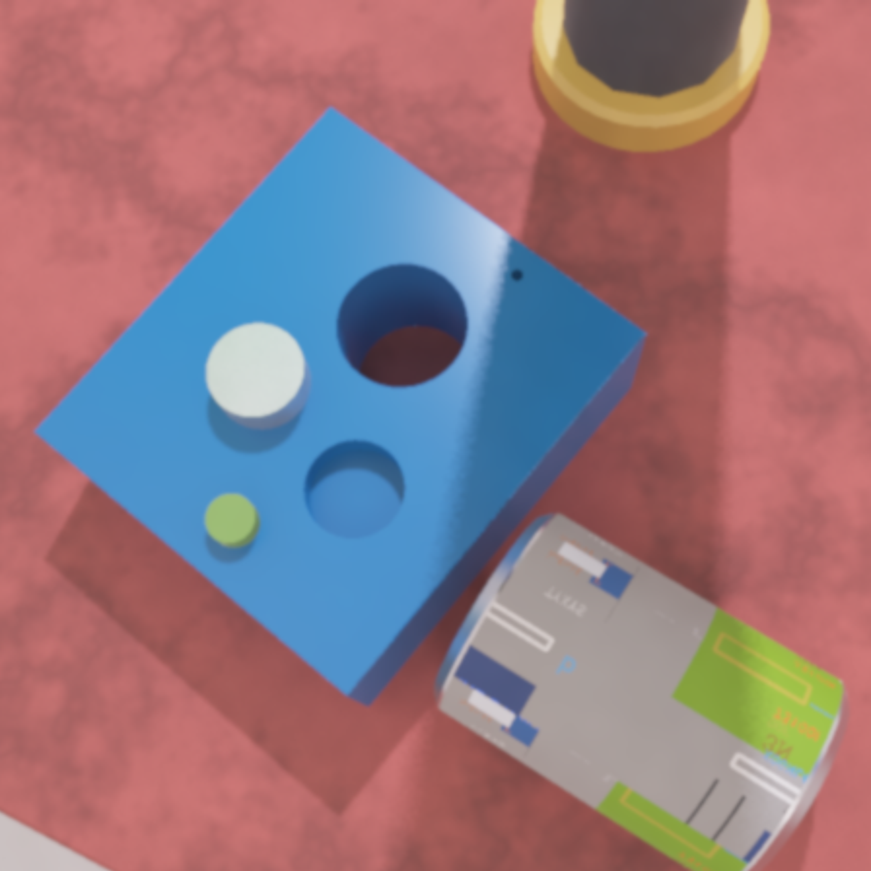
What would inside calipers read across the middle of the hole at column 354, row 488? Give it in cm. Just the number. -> 3
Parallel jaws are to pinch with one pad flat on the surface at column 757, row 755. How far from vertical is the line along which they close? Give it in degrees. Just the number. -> 2
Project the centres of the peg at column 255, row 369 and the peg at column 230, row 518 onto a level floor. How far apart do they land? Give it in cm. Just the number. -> 5
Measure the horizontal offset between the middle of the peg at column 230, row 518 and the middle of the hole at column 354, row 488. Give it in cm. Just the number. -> 4
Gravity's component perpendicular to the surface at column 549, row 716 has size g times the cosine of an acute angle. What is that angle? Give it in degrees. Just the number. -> 37
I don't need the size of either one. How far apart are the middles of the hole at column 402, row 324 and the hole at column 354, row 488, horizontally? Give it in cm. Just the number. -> 6
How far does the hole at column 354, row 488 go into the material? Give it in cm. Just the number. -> 1
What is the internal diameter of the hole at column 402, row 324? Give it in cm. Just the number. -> 4
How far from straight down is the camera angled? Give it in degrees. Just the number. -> 18
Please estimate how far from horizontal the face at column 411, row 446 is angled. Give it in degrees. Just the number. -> 0
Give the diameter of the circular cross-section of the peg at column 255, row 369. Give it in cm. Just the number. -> 3
